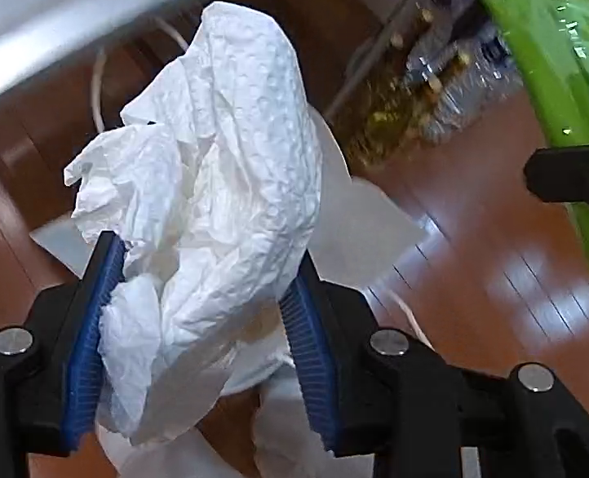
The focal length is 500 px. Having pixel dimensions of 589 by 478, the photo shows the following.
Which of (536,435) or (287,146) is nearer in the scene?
(536,435)

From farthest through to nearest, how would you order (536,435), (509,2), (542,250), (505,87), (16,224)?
(542,250), (505,87), (16,224), (509,2), (536,435)

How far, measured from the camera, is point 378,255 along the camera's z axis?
39.1 cm

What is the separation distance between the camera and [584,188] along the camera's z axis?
134 millimetres

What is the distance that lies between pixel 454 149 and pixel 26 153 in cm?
89.9

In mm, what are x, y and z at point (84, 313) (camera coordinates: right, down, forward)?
(-37, 15, 84)

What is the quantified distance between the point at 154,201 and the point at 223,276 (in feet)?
0.072

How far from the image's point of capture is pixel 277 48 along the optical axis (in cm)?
9.0

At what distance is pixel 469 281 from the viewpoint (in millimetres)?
1037

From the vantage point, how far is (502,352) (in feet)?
3.386

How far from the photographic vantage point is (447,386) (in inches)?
2.95

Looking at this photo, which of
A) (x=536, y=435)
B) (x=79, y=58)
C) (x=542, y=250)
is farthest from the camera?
(x=542, y=250)

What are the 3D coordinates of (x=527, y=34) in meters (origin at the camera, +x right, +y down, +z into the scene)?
(0.077, -0.059, 0.138)

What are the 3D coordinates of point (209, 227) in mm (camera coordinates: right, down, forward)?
(-15, -2, 89)

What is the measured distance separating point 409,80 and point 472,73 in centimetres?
12.9

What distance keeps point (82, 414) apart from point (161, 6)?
6.13 inches

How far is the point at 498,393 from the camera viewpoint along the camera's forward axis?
8.1 centimetres

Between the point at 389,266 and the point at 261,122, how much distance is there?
31.8cm

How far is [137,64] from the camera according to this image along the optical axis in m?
0.893

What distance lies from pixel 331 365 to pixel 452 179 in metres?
1.058

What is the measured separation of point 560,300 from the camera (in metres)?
1.106

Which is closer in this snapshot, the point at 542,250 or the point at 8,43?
the point at 8,43

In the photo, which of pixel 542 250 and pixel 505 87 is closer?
pixel 505 87
